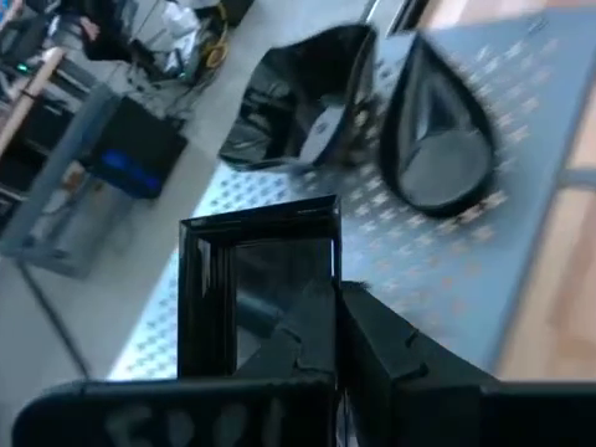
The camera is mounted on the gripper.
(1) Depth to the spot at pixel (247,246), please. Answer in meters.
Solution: ~0.131 meters.
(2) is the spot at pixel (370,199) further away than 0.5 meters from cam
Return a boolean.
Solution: False
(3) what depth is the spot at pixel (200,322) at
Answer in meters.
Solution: ~0.125 meters.
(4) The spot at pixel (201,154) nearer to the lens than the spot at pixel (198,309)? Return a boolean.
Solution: False
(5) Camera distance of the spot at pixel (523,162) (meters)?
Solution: ~0.166 meters.
